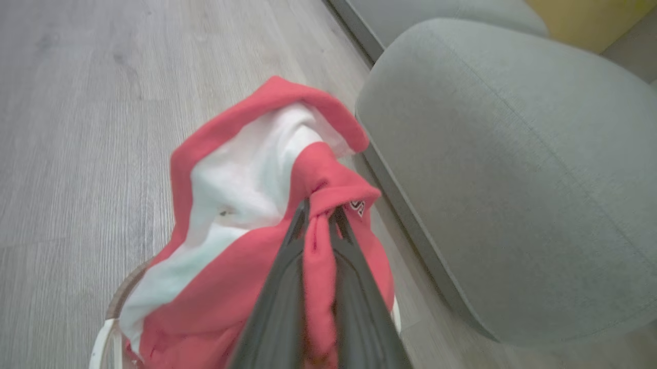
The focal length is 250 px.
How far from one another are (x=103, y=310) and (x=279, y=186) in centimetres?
42.2

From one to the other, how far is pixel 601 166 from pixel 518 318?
0.734 ft

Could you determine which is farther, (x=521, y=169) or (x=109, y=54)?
(x=109, y=54)

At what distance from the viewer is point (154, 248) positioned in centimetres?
40.6

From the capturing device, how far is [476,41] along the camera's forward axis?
39.6 cm

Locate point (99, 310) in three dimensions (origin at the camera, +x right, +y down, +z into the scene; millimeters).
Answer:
(-323, 193, 341)

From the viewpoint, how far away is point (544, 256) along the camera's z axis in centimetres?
29.6

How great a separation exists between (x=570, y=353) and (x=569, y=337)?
1.232 ft

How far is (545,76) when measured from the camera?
0.358m

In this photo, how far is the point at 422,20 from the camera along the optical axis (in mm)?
692

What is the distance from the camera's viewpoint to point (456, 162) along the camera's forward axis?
0.376 m

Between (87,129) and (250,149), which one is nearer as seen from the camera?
(250,149)

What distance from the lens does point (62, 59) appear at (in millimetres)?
556

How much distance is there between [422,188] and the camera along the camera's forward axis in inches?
17.02

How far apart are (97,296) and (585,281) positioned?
638 millimetres

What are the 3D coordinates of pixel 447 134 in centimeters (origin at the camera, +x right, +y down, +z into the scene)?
(18.5, -6.4, 38.4)

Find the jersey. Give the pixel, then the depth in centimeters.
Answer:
[231, 205], 11.2 centimeters

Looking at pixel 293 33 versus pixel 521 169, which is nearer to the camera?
pixel 521 169
